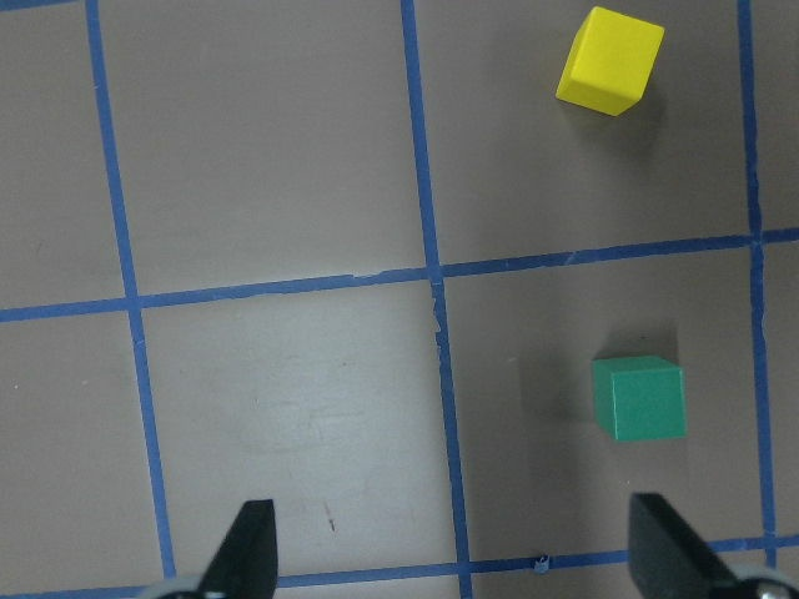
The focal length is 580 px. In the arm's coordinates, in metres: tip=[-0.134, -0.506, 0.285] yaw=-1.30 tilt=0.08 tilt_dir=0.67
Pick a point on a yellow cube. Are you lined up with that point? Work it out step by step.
Yellow cube: pixel (611, 60)
Spot straight below the gripper: (434, 360)
Error right in the image ≈ 0.121 m
Error up in the image ≈ 0.206 m
Image right, in the arm's axes = (cos(yaw), sin(yaw)) = (cos(-1.30), sin(-1.30)) = (0.267, -0.964)
Image up, in the arm's axes = (-sin(yaw), cos(yaw)) = (0.964, 0.267)
Move = error right × image right + error up × image up = 0.121 × (0.267, -0.964) + 0.206 × (0.964, 0.267) = (0.231, -0.062) m
New position = tip + move = (-0.134, -0.506) + (0.231, -0.062) = (0.097, -0.568) m
Length of the move = √(0.231² + (-0.062)²) = 0.239 m
Lined up (within 0.02 m)? 0.239 ≥ 0.02, so no
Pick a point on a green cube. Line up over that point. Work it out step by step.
Green cube: pixel (639, 397)
Spot straight below the gripper: (434, 360)
Error right in the image ≈ 0.141 m
Error up in the image ≈ -0.020 m
Image right, in the arm's axes = (cos(yaw), sin(yaw)) = (cos(-1.30), sin(-1.30)) = (0.267, -0.964)
Image up, in the arm's axes = (-sin(yaw), cos(yaw)) = (0.964, 0.267)
Move = error right × image right + error up × image up = 0.141 × (0.267, -0.964) + (-0.020) × (0.964, 0.267) = (0.018, -0.141) m
New position = tip + move = (-0.134, -0.506) + (0.018, -0.141) = (-0.116, -0.647) m
Length of the move = √(0.018² + (-0.141)²) = 0.142 m
Lined up already (within 0.02 m)? 0.142 ≥ 0.02, so no
